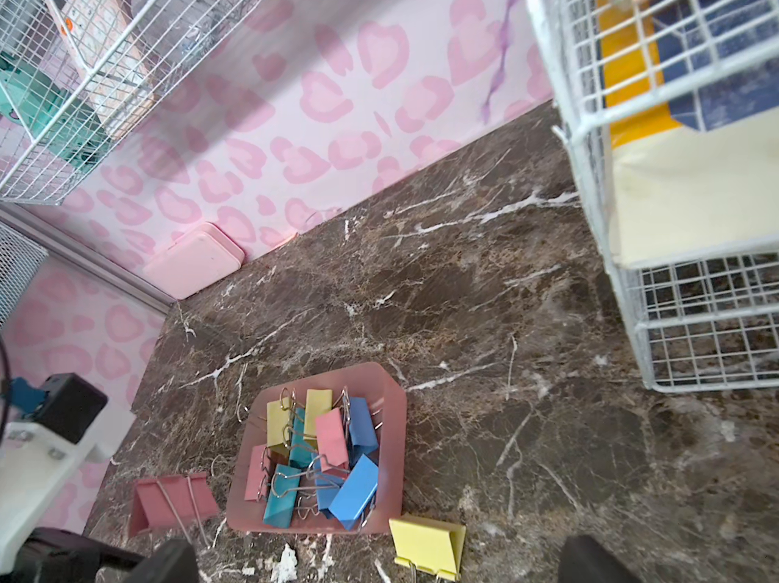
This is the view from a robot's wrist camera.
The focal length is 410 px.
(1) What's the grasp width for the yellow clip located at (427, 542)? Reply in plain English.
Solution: Just about 5.1 cm.
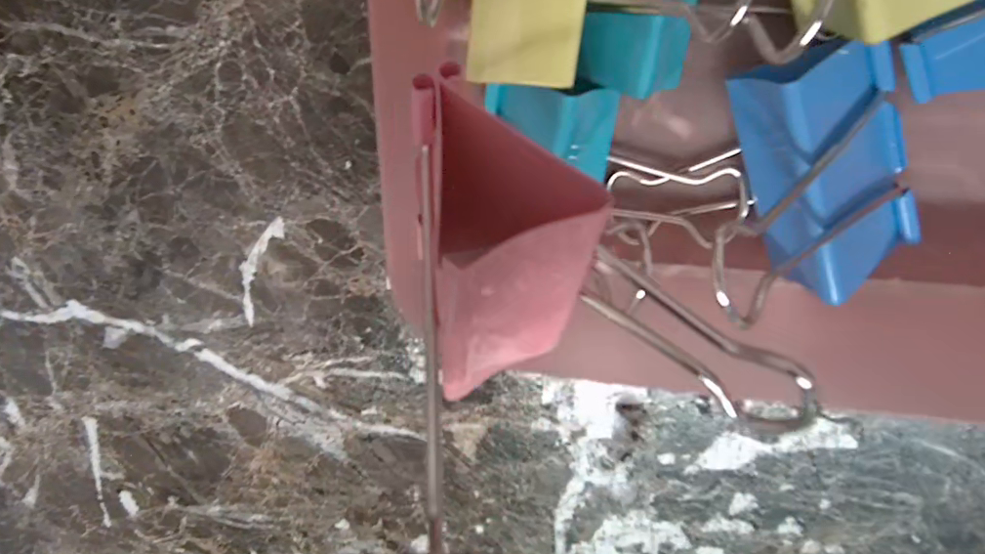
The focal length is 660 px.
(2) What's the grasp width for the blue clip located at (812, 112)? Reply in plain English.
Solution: Just about 3.4 cm.
